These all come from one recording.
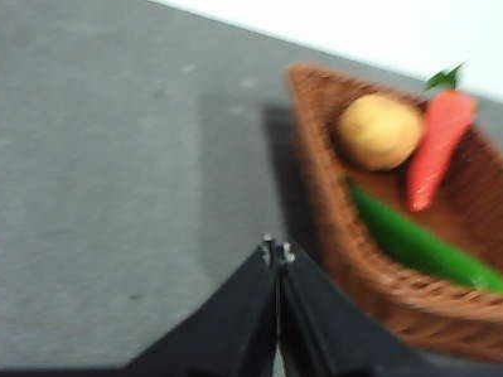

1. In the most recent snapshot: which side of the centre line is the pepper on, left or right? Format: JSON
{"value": "right"}
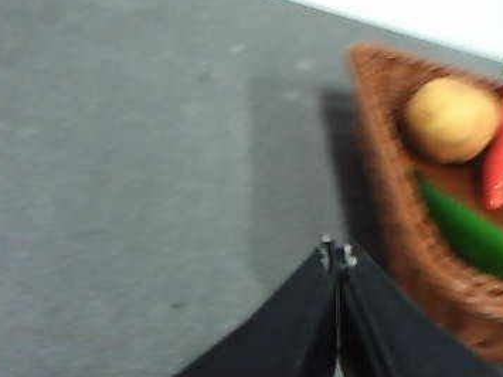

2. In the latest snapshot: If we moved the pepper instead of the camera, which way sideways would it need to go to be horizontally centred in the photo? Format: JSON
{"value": "left"}
